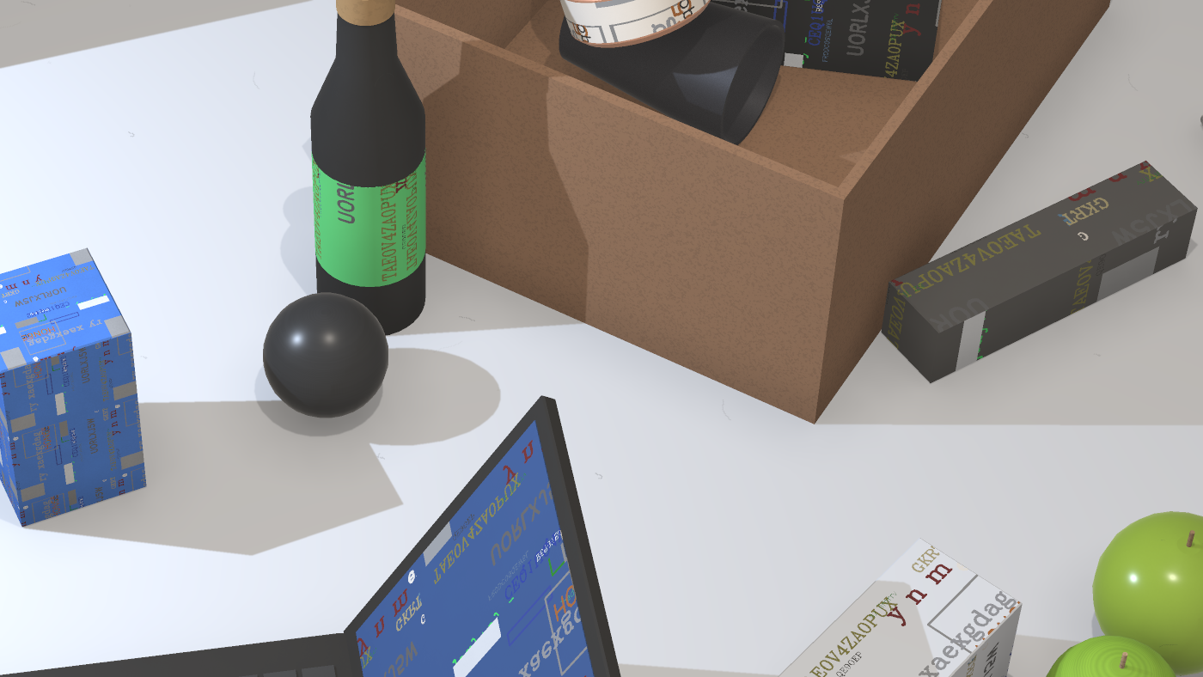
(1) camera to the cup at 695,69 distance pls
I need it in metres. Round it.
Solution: 1.8
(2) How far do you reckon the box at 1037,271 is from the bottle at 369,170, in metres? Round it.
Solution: 0.4
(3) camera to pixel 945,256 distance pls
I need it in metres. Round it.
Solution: 1.8
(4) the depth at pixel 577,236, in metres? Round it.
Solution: 1.7
